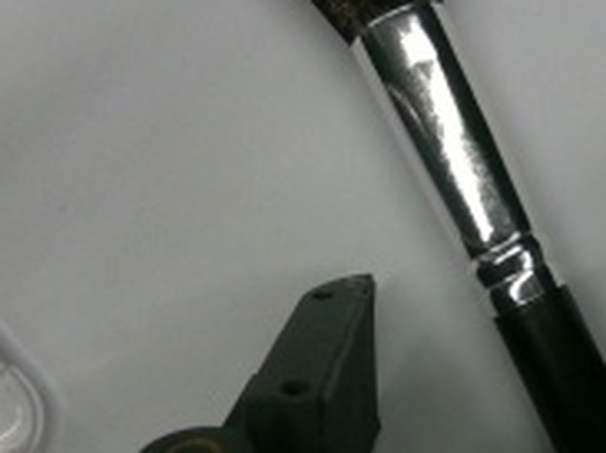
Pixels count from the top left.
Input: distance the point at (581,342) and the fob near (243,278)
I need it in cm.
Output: I can't see the fob here.
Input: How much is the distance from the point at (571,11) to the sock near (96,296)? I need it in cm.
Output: No sock in view, so I can't say.
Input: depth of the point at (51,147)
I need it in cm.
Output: 14.5 centimetres
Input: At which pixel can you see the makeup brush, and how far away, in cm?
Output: (488,216), 9.3 centimetres
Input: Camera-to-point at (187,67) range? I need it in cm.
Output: 14.2 centimetres
